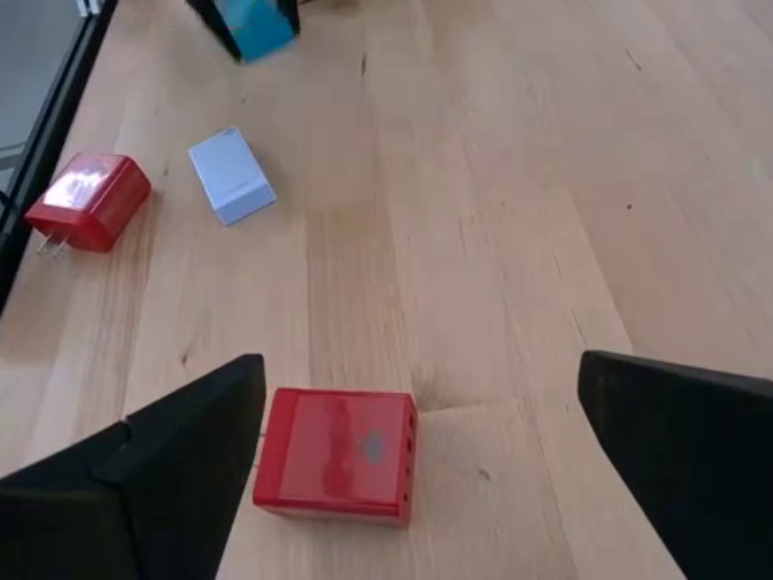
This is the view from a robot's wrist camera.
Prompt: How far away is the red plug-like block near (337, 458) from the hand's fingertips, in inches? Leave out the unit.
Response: 3.8

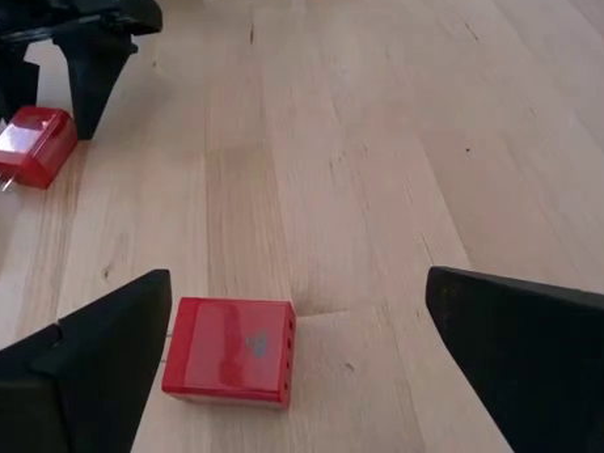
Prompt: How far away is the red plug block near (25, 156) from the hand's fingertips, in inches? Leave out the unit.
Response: 10.4

